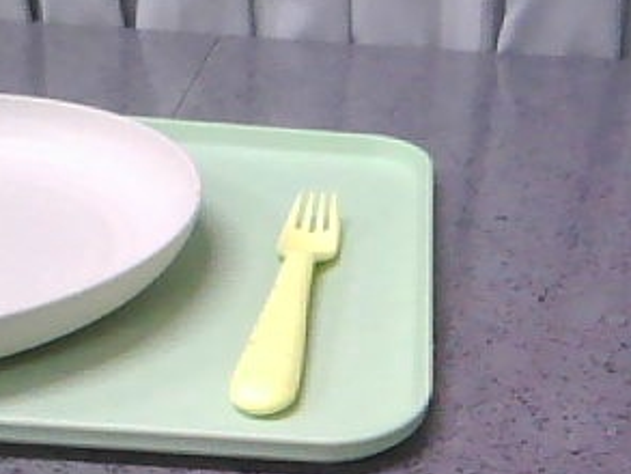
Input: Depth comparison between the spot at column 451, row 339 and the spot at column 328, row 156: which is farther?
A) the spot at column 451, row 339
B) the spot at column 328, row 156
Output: B
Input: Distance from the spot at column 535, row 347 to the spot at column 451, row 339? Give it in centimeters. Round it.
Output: 3 centimetres
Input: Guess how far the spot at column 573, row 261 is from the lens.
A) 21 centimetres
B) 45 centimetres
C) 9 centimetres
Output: B
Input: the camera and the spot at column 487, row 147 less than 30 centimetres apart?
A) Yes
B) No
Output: B
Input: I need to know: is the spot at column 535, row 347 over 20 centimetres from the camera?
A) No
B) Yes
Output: B
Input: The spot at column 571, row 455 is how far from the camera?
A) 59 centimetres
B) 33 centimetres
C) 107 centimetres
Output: B
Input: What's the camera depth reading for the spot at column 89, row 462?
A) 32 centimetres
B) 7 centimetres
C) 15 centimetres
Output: A
